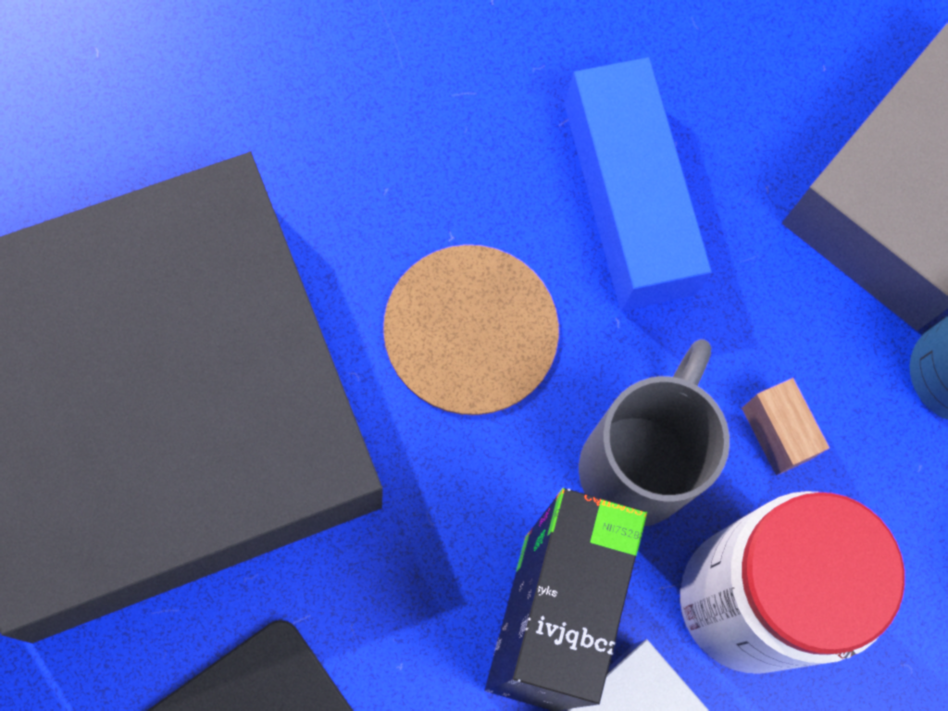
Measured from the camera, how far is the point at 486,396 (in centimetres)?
83.4

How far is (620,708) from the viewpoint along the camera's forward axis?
763 millimetres

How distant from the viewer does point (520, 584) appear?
748 mm

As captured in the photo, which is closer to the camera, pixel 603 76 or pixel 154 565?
pixel 154 565

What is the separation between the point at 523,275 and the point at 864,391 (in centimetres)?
21.2

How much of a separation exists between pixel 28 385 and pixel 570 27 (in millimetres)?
394

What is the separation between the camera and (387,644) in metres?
0.799

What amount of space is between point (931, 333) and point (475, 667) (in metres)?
0.321

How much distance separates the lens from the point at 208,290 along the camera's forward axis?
2.533 feet

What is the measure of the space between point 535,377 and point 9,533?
300 mm

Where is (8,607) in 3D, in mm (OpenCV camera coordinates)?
(-232, 126, 724)

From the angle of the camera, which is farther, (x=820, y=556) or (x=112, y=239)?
(x=112, y=239)

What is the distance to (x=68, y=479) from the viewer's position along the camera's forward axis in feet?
2.433

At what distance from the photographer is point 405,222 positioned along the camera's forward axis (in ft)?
2.828

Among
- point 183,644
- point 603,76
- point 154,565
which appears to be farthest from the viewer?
point 603,76

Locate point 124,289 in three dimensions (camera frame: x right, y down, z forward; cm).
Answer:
(-18.5, -3.5, 76.9)

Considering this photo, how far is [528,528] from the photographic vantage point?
82.1 centimetres
